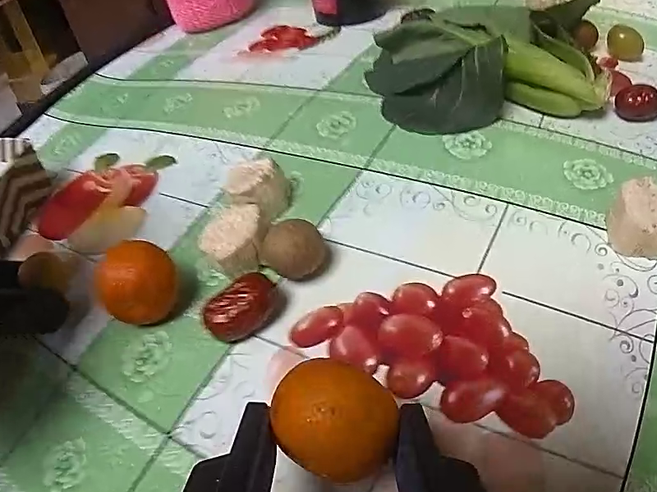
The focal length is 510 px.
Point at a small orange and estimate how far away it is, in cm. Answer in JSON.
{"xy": [333, 419], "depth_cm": 10.4}
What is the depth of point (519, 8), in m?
0.28
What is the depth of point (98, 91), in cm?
36.0
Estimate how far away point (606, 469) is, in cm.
12.3
